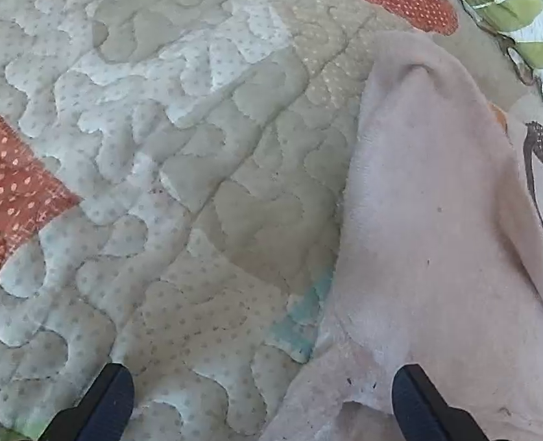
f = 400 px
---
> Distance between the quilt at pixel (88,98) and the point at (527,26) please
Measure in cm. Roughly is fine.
34 centimetres
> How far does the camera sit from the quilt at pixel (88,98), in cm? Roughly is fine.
13 centimetres
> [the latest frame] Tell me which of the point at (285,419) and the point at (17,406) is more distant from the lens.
The point at (285,419)
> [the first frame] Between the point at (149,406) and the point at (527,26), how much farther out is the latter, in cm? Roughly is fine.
15 centimetres
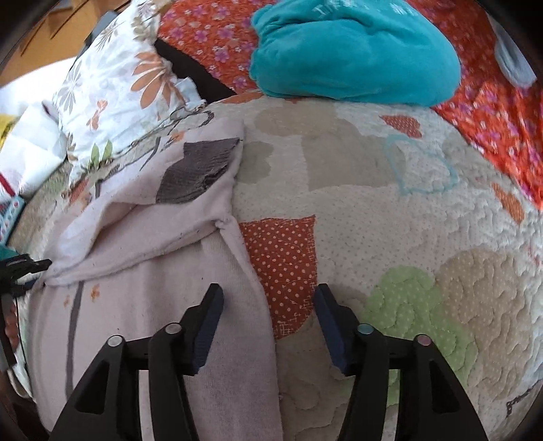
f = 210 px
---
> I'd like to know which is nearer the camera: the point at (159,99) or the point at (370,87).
The point at (370,87)
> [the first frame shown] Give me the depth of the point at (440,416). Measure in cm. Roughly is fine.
8 centimetres
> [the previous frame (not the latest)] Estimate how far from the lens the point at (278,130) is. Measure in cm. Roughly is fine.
17 centimetres
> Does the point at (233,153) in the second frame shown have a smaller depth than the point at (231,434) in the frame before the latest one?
No
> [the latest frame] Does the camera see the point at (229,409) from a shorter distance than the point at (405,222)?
Yes
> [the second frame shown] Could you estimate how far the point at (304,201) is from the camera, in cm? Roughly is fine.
16 centimetres
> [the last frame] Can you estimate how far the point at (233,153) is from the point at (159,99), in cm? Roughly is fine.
29 centimetres
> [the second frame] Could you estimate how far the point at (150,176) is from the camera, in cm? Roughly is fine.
18 centimetres
